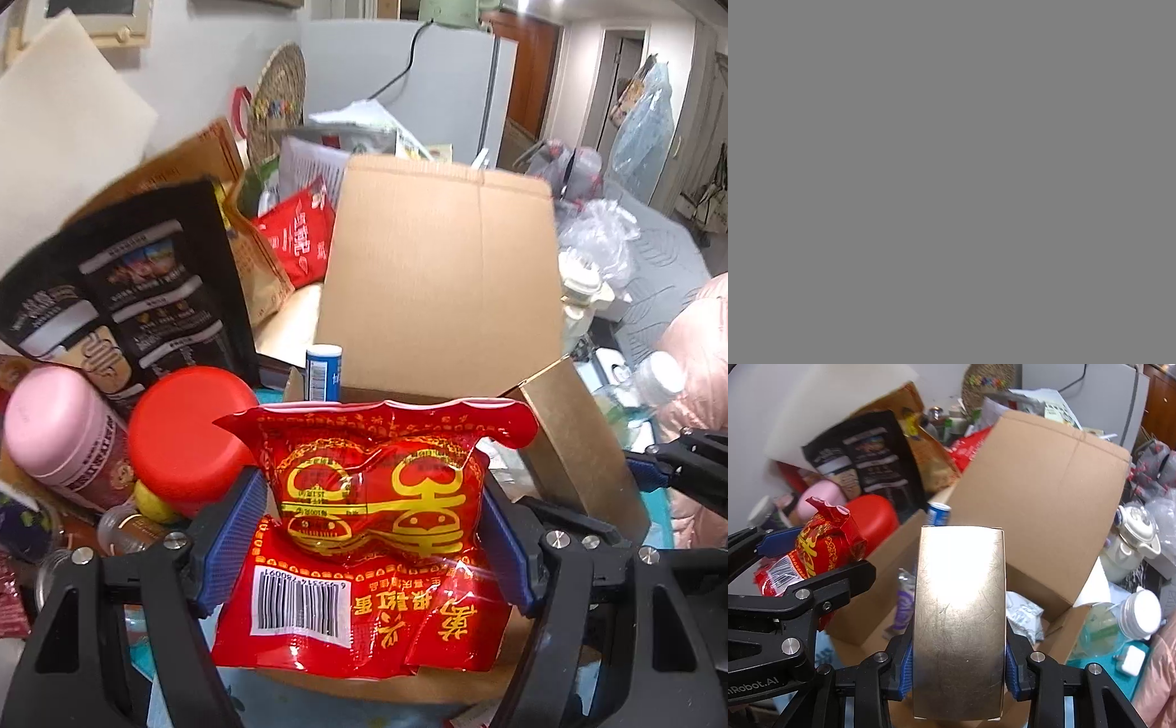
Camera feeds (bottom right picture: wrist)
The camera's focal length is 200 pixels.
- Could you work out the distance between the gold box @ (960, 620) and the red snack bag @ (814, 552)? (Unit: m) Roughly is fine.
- About 0.09m apart.
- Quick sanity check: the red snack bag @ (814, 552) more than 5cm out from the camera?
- yes
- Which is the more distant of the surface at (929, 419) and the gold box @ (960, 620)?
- My answer is the surface at (929, 419).
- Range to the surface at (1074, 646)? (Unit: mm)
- The surface at (1074, 646) sits about 147mm away.
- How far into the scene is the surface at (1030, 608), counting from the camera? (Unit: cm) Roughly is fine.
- 22cm from the camera.
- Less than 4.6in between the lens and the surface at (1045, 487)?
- no
